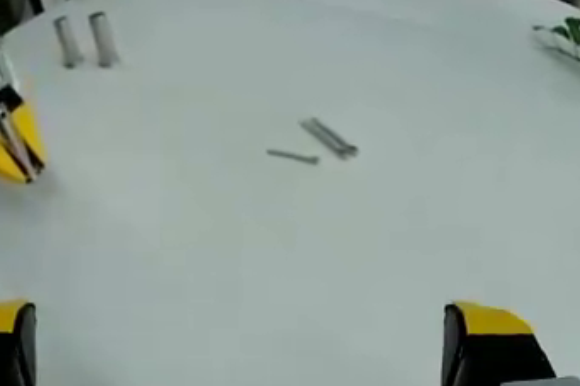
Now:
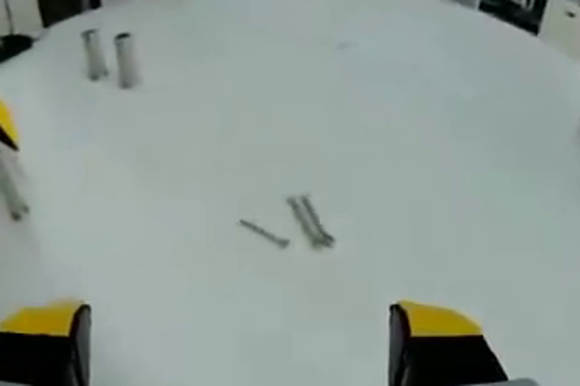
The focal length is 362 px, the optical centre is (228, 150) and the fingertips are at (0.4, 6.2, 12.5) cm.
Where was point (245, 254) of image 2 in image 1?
[282, 176]
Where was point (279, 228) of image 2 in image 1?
[305, 148]
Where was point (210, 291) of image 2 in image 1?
[263, 215]
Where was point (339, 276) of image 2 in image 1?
[370, 181]
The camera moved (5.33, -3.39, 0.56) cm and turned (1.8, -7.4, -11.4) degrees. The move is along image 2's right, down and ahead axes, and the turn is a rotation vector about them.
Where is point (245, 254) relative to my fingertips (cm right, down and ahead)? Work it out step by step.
Same point in image 1: (282, 176)
Lens distortion: small
With the camera's turn undone = (282, 176) rotated by (-1.8, 7.4, 11.4) degrees = (323, 203)
Shift in x = 323 - 245 = 78 px
Pixels from centre = 323 - 228 = 95 px
Depth = (focal length * move right - pixels from centre * move ahead) / shift = (362 * 5.33 - 95 * 0.56) / 78 = (1929.46 - 53.2) / 78 = 1876.26 / 78 = 24.1 cm
Right of the camera: about 1.1 cm
Down from the camera: about 7.2 cm
Offset = (right, down, depth) - fingertips = (1.1, 7.2, 24.1) - (0.4, 6.2, 12.5) = (0.7, 1.0, 11.6) cm
Would the fingertips close on that exact spot? no
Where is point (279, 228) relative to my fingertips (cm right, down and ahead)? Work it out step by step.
Same point in image 1: (305, 148)
Lens distortion: small
With the camera's turn undone = (305, 148) rotated by (-1.8, 7.4, 11.4) degrees = (353, 180)
Shift in x = 353 - 279 = 74 px
Pixels from centre = 353 - 228 = 125 px
Depth = (focal length * move right - pixels from centre * move ahead) / shift = (362 * 5.33 - 125 * 0.56) / 74 = (1929.46 - 70) / 74 = 1859.46 / 74 = 25.1 cm
Right of the camera: about 3.6 cm
Down from the camera: about 5.6 cm
Offset = (right, down, depth) - fingertips = (3.6, 5.6, 25.1) - (0.4, 6.2, 12.5) = (3.2, -0.6, 12.6) cm
Would the fingertips close on that exact spot? no
